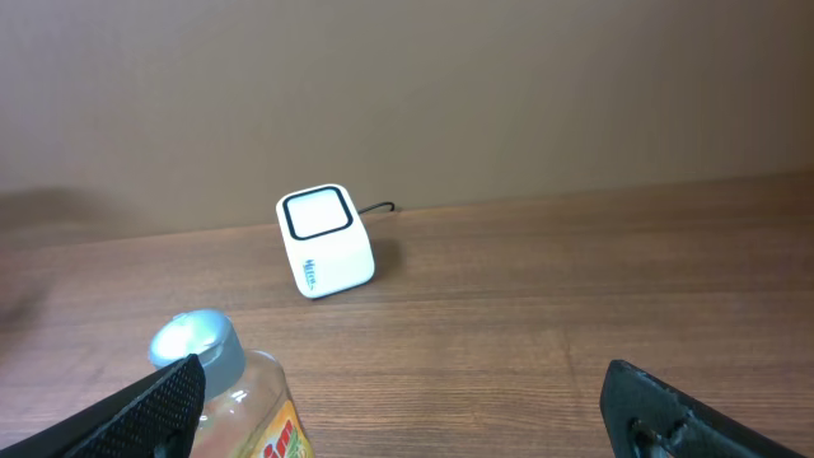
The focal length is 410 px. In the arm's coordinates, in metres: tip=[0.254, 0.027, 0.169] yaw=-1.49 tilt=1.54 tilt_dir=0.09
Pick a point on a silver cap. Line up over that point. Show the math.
Silver cap: at (199, 332)
Spot straight below the gripper: below the image
Offset right in the image ≈ -0.084 m
Offset up in the image ≈ 0.054 m
Image right, in the arm's axes = (cos(yaw), sin(yaw)) = (cos(-1.49), sin(-1.49)) = (0.081, -0.997)
Image up, in the arm's axes = (-sin(yaw), cos(yaw)) = (0.997, 0.081)
Move = offset right · image right + offset up · image up = -0.084 · (0.081, -0.997) + 0.054 · (0.997, 0.081) = (0.047, 0.088) m
Target = tip + move = (0.254, 0.027) + (0.047, 0.088) = (0.301, 0.115) m
Distance to move = √(0.047² + 0.088²) = 0.100 m
Already lined up (within 0.02 m)? 0.100 ≥ 0.02, so no
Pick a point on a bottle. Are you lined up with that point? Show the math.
Bottle: at (249, 426)
Spot straight below the gripper: below the image
Offset right in the image ≈ -0.074 m
Offset up in the image ≈ 0.044 m
Image right, in the arm's axes = (cos(yaw), sin(yaw)) = (cos(-1.49), sin(-1.49)) = (0.081, -0.997)
Image up, in the arm's axes = (-sin(yaw), cos(yaw)) = (0.997, 0.081)
Move = offset right · image right + offset up · image up = -0.074 · (0.081, -0.997) + 0.044 · (0.997, 0.081) = (0.038, 0.077) m
Target = tip + move = (0.254, 0.027) + (0.038, 0.077) = (0.292, 0.104) m
Distance to move = √(0.038² + 0.077²) = 0.086 m
Lined up (within 0.02 m)? 0.086 ≥ 0.02, so no
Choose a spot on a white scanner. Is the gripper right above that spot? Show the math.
White scanner: at (326, 241)
Spot straight below the gripper: below the image
Offset right in the image ≈ -0.106 m
Offset up in the image ≈ 0.328 m
Image right, in the arm's axes = (cos(yaw), sin(yaw)) = (cos(-1.49), sin(-1.49)) = (0.081, -0.997)
Image up, in the arm's axes = (-sin(yaw), cos(yaw)) = (0.997, 0.081)
Move = offset right · image right + offset up · image up = -0.106 · (0.081, -0.997) + 0.328 · (0.997, 0.081) = (0.318, 0.132) m
Target = tip + move = (0.254, 0.027) + (0.318, 0.132) = (0.572, 0.159) m
Distance to move = √(0.318² + 0.132²) = 0.344 m
Lined up (within 0.02 m)? 0.344 ≥ 0.02, so no
